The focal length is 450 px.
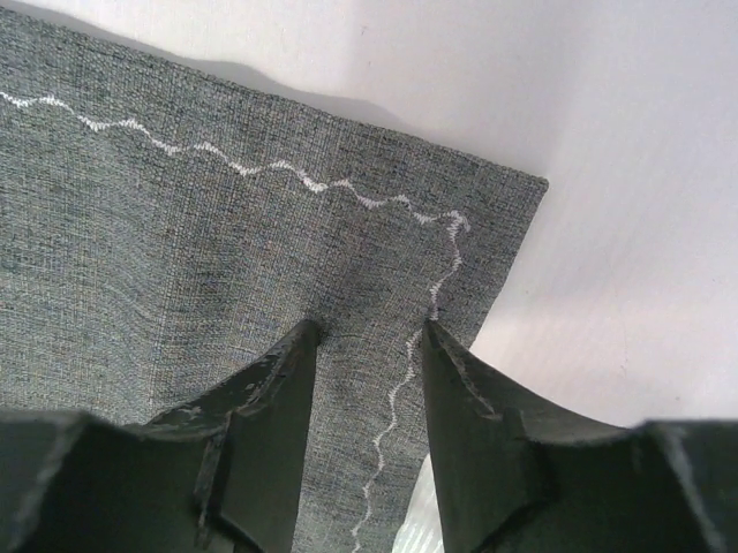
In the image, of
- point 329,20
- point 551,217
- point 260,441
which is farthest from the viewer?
point 551,217

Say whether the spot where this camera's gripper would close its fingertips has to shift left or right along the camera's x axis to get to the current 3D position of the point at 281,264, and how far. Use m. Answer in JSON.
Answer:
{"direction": "left", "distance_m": 0.027}

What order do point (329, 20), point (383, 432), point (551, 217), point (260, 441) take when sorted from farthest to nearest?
point (383, 432) > point (551, 217) > point (329, 20) > point (260, 441)

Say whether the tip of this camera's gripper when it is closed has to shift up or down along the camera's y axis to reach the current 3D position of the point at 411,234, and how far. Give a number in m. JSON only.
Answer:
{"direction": "up", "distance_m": 0.030}

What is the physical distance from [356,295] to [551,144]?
0.07m

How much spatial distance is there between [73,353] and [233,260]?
0.233ft

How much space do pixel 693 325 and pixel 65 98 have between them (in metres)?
0.21

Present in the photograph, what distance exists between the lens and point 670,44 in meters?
0.12

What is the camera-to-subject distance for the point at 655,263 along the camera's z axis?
0.14 m

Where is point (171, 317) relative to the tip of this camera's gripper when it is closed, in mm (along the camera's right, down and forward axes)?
(-66, -3, 1)

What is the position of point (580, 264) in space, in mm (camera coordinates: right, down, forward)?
(66, -4, 142)

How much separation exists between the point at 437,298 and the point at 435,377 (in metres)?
0.05

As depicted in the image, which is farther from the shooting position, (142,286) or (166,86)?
(142,286)

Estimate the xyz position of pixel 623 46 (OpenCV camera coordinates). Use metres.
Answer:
(0.066, -0.060, 0.117)

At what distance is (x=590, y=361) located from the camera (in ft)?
0.51

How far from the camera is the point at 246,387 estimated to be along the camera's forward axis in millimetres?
89

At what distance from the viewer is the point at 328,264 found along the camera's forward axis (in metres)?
0.14

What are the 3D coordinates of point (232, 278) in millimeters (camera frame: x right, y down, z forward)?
(-45, 1, 145)

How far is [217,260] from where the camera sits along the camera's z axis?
143 mm

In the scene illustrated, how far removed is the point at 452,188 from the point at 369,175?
2.5cm

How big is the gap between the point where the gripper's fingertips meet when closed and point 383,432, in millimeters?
48

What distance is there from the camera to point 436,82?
0.12 meters

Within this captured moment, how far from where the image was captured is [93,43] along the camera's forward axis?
11.9 cm

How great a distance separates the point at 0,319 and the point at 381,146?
5.59 inches

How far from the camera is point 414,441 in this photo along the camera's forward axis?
17.2 centimetres

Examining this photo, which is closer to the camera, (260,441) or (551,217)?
(260,441)

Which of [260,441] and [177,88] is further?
[177,88]
